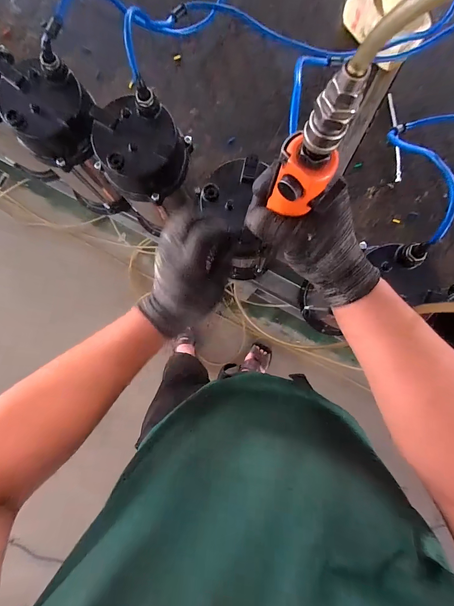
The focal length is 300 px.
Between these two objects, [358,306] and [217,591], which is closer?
[217,591]

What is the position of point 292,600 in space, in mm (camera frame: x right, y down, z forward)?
(40, 181, 181)

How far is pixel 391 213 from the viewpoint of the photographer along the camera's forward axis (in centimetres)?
62.7

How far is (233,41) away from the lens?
644 mm

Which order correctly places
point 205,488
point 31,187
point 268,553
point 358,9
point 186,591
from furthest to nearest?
point 31,187 > point 358,9 > point 205,488 > point 268,553 > point 186,591

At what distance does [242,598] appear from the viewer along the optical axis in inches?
7.10

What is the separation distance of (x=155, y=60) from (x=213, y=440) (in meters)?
0.77

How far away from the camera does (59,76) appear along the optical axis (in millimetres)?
390

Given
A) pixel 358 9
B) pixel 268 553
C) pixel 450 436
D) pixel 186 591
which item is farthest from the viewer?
pixel 358 9

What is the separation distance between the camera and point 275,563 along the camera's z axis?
200 millimetres

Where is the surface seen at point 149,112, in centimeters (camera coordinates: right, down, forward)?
(-9.8, -24.2, 37.9)

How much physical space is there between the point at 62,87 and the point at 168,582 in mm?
529

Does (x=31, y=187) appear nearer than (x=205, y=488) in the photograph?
No

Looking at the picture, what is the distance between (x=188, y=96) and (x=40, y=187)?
110.9 centimetres

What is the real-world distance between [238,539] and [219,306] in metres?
1.17

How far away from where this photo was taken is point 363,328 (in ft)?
0.94

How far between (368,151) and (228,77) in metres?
0.34

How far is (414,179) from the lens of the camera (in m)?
0.62

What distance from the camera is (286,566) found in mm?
198

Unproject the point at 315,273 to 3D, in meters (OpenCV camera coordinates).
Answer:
(0.084, -0.027, 0.283)

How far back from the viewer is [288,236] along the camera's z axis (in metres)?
0.26

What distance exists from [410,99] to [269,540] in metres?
0.84

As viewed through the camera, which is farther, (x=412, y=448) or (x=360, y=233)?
(x=360, y=233)
